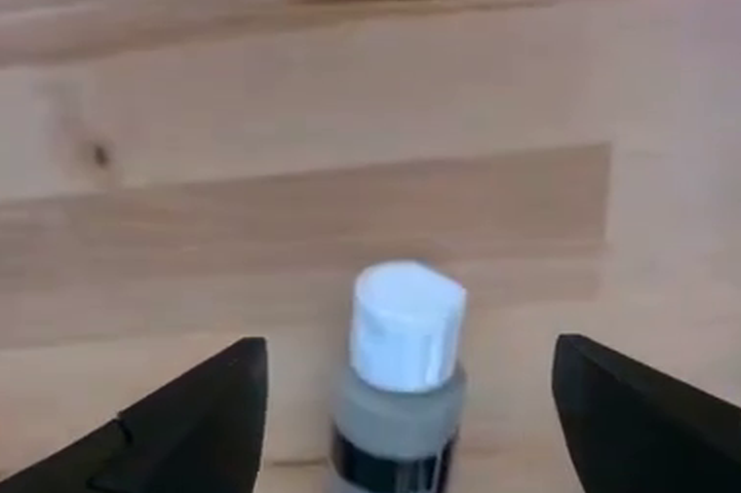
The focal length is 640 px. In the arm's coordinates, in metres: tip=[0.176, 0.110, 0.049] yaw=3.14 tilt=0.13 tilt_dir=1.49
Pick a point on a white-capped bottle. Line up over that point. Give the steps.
White-capped bottle: at (392, 460)
Spot straight below the gripper: (409, 219)
Gap right in the picture ≈ -0.004 m
Gap up in the picture ≈ -0.051 m
Picture right, in the arm's axes = (cos(yaw), sin(yaw)) = (cos(3.14), sin(3.14)) = (-1.000, 0.002)
Picture up, in the arm's axes = (-sin(yaw), cos(yaw)) = (-0.002, -1.000)
Move = gap right × picture right + gap up × picture up = -0.004 × (-1.000, 0.002) + (-0.051) × (-0.002, -1.000) = (0.004, 0.051) m
Target = tip + move = (0.176, 0.110) + (0.004, 0.051) = (0.180, 0.161) m
Distance to move = √(0.004² + 0.051²) = 0.051 m
Lined up before the move (within 0.02 m)? 0.051 ≥ 0.02, so no
